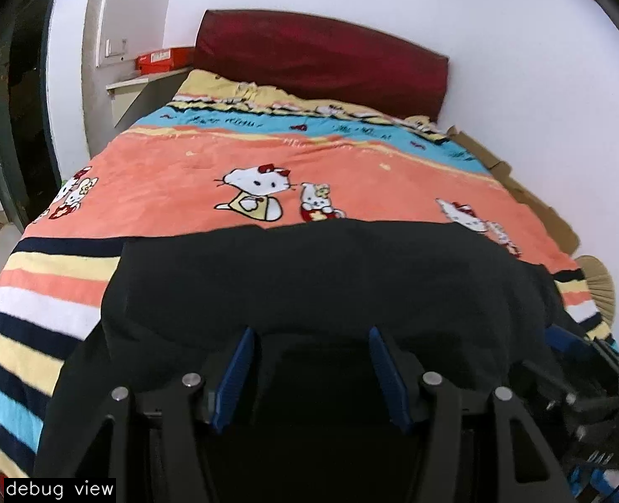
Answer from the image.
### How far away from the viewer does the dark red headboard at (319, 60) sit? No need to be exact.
105 cm

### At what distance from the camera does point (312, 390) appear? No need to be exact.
11 cm

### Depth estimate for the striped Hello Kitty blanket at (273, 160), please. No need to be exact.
58 cm

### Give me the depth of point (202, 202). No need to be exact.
39 cm

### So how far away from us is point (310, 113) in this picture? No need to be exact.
96 cm

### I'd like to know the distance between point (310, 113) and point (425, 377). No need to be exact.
109 cm

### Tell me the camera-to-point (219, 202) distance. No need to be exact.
40 cm

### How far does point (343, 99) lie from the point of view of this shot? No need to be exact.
119 cm

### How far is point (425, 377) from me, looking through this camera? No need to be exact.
7 cm

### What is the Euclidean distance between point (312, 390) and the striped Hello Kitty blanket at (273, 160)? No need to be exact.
55 cm

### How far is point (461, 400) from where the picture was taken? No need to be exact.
6 cm

